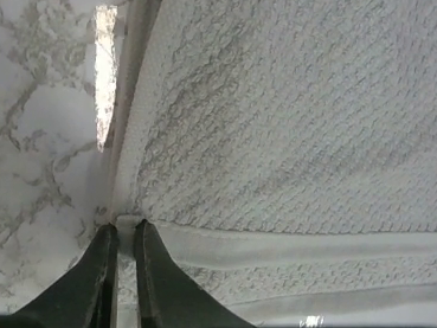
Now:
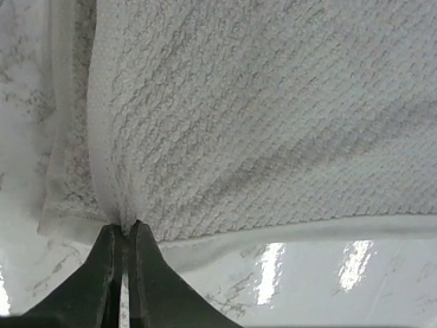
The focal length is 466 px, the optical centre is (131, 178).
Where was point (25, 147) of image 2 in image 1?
out of view
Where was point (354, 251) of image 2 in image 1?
out of view
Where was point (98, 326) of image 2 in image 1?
on the gripper
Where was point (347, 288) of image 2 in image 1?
out of view
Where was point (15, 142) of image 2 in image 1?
out of view
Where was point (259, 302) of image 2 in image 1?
out of view
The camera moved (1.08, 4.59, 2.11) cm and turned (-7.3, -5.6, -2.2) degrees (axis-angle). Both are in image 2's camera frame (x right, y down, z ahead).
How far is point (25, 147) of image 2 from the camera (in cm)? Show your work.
Match in image 1: out of view, so can't triangulate
Depth ~ 14.9 cm
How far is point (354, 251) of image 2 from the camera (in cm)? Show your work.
Match in image 1: out of view, so can't triangulate
Depth ~ 21.9 cm
